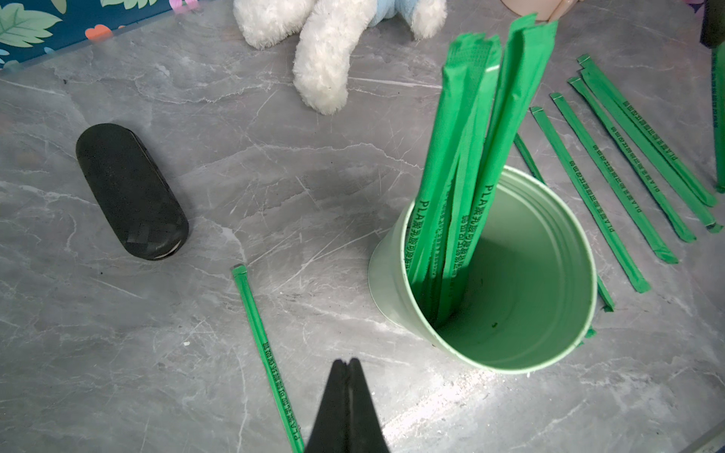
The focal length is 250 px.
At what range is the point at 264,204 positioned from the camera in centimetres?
29.6

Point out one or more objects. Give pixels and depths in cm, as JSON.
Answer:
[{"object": "black oval case", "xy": [131, 192], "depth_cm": 25.8}]

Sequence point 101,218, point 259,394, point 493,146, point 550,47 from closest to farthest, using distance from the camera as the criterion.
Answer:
1. point 550,47
2. point 493,146
3. point 259,394
4. point 101,218

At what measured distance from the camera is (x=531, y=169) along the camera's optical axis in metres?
0.31

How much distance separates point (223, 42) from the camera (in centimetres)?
34.7

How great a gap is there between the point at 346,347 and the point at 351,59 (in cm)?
34.0

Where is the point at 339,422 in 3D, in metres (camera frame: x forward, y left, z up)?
(0.065, 0.003, -0.047)

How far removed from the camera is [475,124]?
0.11 metres

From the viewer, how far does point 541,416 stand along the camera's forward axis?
0.25 metres

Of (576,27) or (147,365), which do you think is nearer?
(147,365)

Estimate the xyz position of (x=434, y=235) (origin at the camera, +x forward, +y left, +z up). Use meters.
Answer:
(0.157, -0.052, -0.004)

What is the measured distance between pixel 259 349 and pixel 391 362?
135 millimetres

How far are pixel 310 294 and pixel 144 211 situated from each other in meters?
0.18

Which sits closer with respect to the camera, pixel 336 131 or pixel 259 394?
pixel 259 394

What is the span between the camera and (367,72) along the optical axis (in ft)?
1.11

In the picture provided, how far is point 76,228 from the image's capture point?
284 mm

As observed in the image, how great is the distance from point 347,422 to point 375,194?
0.25m

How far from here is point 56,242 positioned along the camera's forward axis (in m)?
0.28
